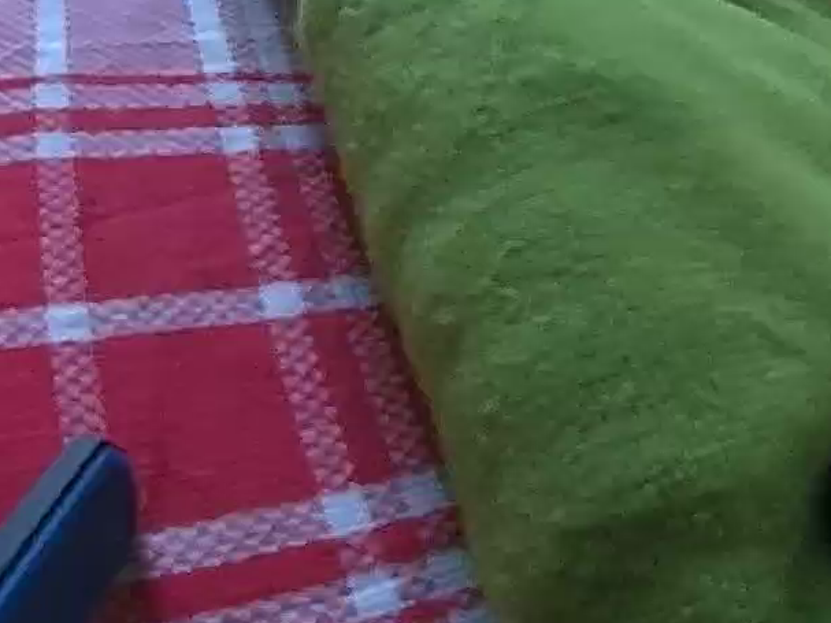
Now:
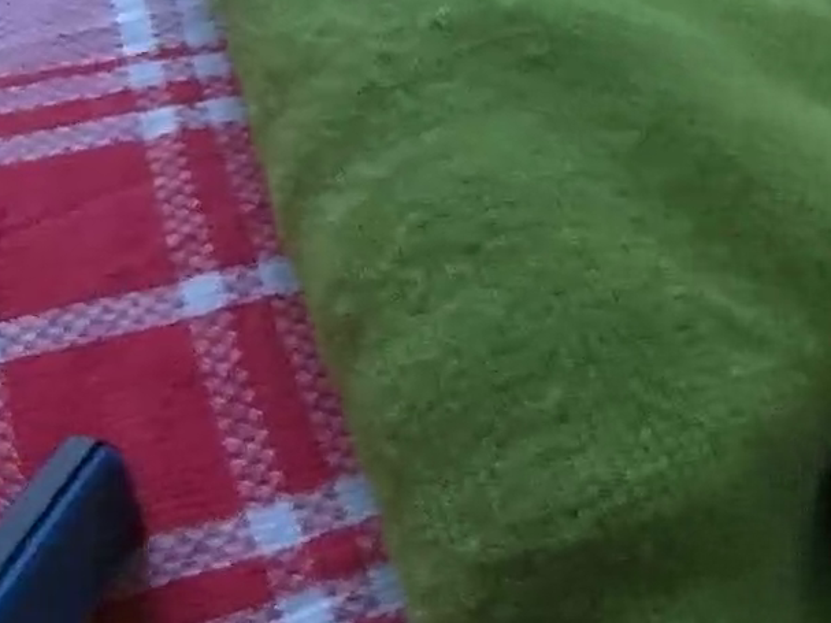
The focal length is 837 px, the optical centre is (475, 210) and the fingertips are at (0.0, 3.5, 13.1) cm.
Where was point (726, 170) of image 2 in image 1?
[761, 215]
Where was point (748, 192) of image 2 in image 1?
[779, 234]
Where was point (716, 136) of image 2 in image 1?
[752, 187]
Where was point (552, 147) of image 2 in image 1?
[624, 190]
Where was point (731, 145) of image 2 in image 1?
[764, 196]
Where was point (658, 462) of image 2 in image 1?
[710, 446]
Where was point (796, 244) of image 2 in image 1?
[818, 279]
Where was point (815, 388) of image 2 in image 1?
out of view
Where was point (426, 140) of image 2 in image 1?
[518, 180]
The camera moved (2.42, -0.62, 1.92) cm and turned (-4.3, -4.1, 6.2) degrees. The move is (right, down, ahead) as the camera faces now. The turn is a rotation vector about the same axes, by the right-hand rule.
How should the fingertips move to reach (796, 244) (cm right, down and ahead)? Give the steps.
Match in image 1: (818, 279)
Lens distortion: too large to triangulate
Estimated depth ≈ 12.0 cm
Right of the camera ≈ 4.8 cm
Down from the camera ≈ 0.5 cm
Offset = (right, down, depth) - fingertips = (4.8, 0.5, 12.0) - (0.0, 3.5, 13.1) = (4.8, -3.0, -1.1) cm
Is that point where the fingertips would close? no
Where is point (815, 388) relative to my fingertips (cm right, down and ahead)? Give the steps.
Match in image 1: out of view, so can't triangulate
Estimated depth ≈ 11.1 cm
Right of the camera ≈ 4.9 cm
Down from the camera ≈ 2.5 cm
Offset = (right, down, depth) - fingertips = (4.9, 2.5, 11.1) - (0.0, 3.5, 13.1) = (4.9, -1.0, -2.0) cm
Is that point where the fingertips would close? maybe
